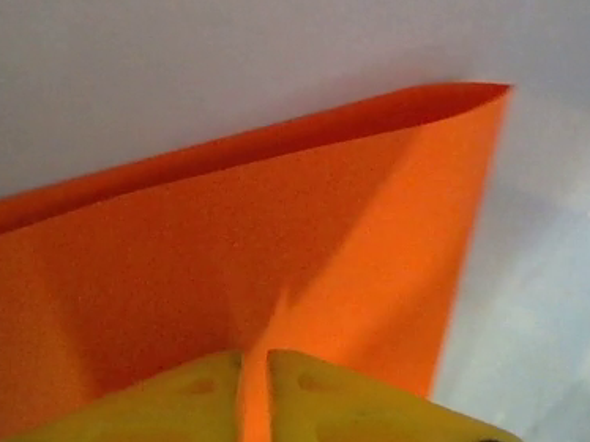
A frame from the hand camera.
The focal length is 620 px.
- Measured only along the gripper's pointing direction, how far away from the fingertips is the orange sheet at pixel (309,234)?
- ~13 millimeters
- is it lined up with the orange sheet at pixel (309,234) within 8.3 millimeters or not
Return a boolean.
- false
